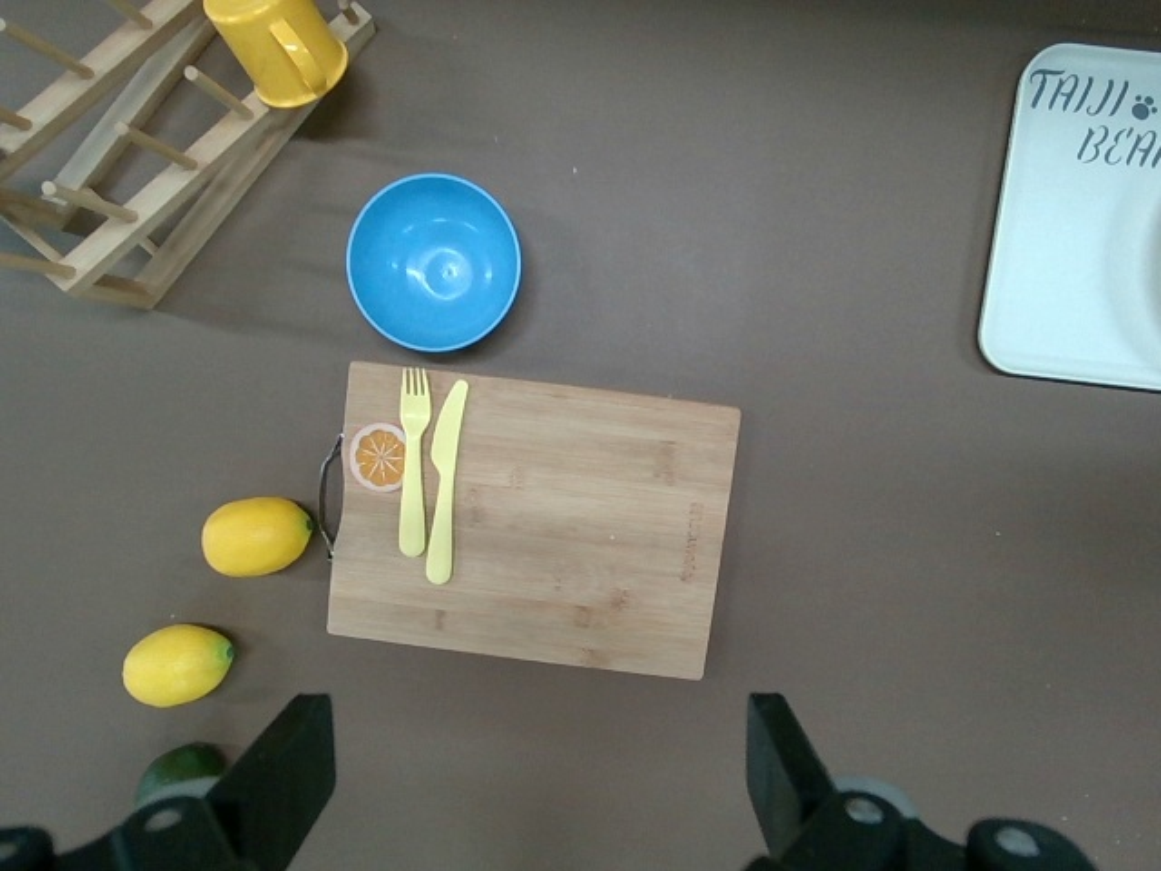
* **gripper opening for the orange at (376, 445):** 5cm
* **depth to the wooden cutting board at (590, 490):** 59cm
